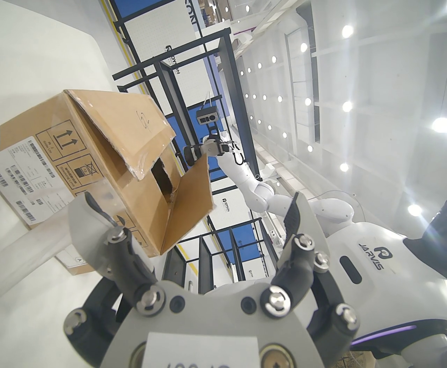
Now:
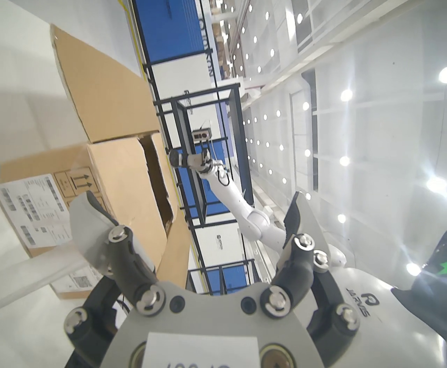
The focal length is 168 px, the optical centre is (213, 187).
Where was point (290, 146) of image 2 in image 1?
[289, 97]
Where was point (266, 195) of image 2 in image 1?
[267, 152]
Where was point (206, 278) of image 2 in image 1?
[218, 239]
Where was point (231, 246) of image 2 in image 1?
[237, 207]
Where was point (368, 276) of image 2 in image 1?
[379, 229]
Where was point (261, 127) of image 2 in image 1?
[256, 77]
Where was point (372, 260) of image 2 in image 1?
[374, 205]
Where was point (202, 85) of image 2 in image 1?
[185, 37]
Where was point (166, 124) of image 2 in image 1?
[153, 90]
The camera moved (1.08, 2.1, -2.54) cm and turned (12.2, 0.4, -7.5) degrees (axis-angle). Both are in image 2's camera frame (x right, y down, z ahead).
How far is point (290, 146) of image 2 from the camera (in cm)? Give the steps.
In image 1: (289, 97)
Lens distortion: small
With the camera's turn undone = (289, 97) rotated by (-12.2, -0.4, 7.5) degrees = (290, 148)
Parallax in y = 148 - 146 = 2 px, too small to triangulate
Depth by eye ≈ 556.5 cm
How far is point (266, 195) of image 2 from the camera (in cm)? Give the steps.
In image 1: (267, 152)
Lens distortion: small
With the camera's turn undone = (267, 152) rotated by (-12.2, -0.4, 7.5) degrees = (267, 195)
Parallax in x = 267 - 266 = 1 px, too small to triangulate
Depth by eye ≈ 685.7 cm
